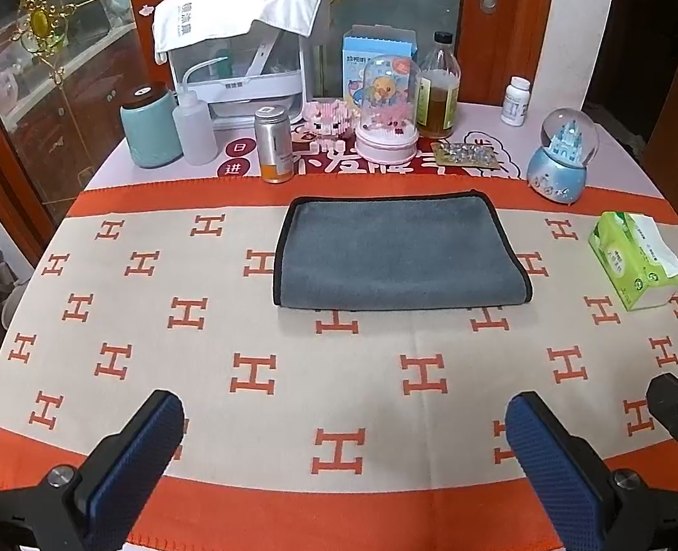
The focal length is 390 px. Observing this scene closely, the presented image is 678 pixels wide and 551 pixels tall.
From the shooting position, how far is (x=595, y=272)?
46.0cm

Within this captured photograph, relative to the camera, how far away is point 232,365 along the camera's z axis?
38.7 centimetres

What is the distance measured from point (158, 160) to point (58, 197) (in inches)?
30.35

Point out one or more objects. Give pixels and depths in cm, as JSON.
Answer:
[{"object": "orange H-print cloth", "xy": [249, 362], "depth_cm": 38.9}, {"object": "grey towel", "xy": [399, 253], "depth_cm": 46.4}, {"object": "snow globe", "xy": [563, 155], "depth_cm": 51.1}]

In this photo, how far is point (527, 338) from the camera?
1.310ft

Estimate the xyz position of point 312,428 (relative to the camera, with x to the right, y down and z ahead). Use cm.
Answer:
(-2.5, 14.4, 34.4)

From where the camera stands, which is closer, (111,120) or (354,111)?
(354,111)

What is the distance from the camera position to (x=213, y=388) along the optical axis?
1.212 ft

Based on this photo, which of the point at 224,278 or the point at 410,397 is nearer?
the point at 410,397

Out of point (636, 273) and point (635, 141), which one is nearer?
point (636, 273)

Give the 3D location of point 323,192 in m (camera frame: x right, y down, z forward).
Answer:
(-0.024, -0.122, 0.561)

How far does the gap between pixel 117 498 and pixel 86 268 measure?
1.708 feet

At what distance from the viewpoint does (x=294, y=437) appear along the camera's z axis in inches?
13.34

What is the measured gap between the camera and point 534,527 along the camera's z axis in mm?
268

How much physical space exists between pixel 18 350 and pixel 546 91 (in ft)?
3.711

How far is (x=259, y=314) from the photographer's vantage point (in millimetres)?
428

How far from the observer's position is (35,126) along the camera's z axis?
0.832m

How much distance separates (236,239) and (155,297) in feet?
0.433
